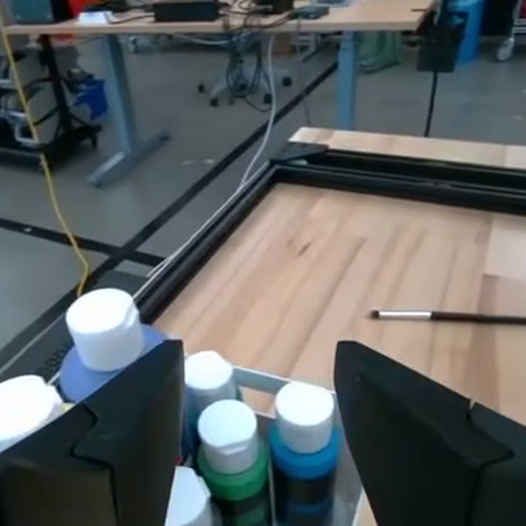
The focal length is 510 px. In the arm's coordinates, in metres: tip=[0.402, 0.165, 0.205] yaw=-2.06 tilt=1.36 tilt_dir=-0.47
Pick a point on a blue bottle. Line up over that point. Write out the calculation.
Blue bottle: pixel (303, 437)
Going straight down, the gripper lands: below the image
Gap right in the image ≈ 0.018 m
Gap up in the image ≈ 0.072 m
Image right, in the arm's axes = (cos(yaw), sin(yaw)) = (cos(-2.06), sin(-2.06)) = (-0.470, -0.883)
Image up, in the arm's axes = (-sin(yaw), cos(yaw)) = (0.883, -0.470)
Move = gap right × image right + gap up × image up = 0.018 × (-0.470, -0.883) + 0.072 × (0.883, -0.470) = (0.055, -0.050) m
Goal = tip + move = (0.402, 0.165) + (0.055, -0.050) = (0.457, 0.115) m
Distance to move = √(0.055² + (-0.050)²) = 0.074 m
Already lined up (within 0.02 m)? 0.074 ≥ 0.02, so no
